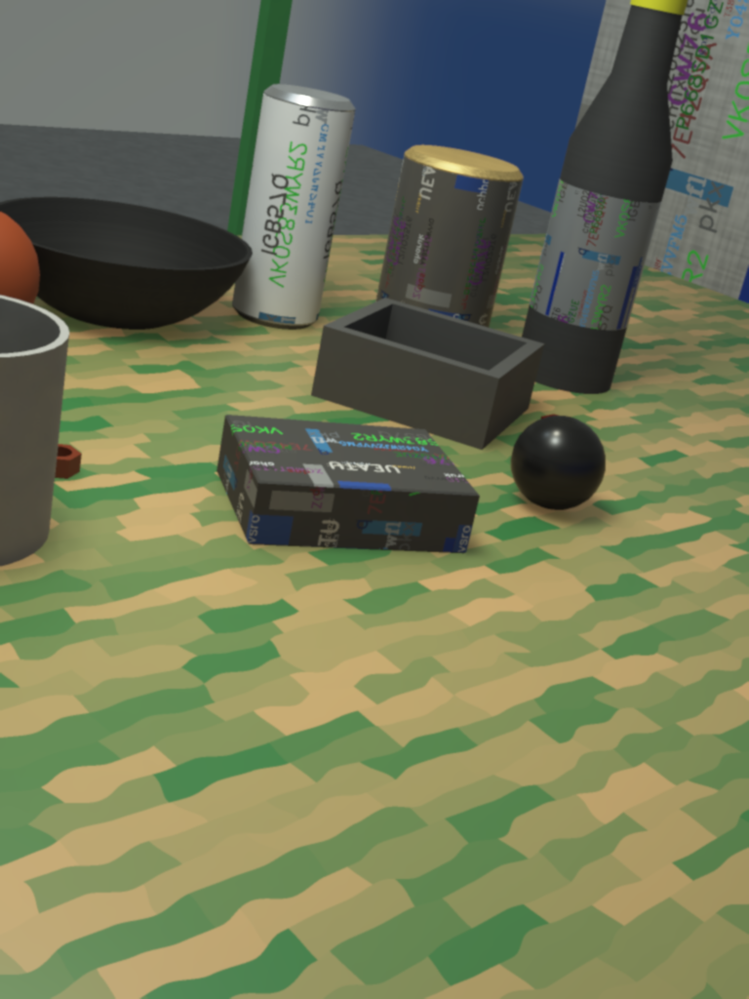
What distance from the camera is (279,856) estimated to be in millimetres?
342

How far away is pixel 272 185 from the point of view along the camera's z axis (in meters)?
0.75

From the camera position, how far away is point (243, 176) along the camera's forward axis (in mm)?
3236

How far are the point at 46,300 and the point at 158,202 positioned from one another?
409.2 centimetres

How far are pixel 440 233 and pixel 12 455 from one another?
0.40 meters

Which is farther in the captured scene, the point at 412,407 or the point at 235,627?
the point at 412,407

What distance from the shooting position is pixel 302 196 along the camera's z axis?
746 millimetres

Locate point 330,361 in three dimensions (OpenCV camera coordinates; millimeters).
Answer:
(-23, -71, 670)

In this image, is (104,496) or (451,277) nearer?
(104,496)

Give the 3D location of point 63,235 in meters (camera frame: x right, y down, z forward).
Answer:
(-0.184, -0.157, 0.779)

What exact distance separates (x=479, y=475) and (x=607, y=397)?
0.19 meters

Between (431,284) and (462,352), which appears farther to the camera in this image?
(431,284)

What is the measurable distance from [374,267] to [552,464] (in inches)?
17.10

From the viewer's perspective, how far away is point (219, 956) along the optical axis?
0.30 metres

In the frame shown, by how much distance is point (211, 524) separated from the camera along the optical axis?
0.52 m

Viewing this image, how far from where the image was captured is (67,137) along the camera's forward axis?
215.33 inches

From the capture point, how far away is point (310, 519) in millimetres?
508
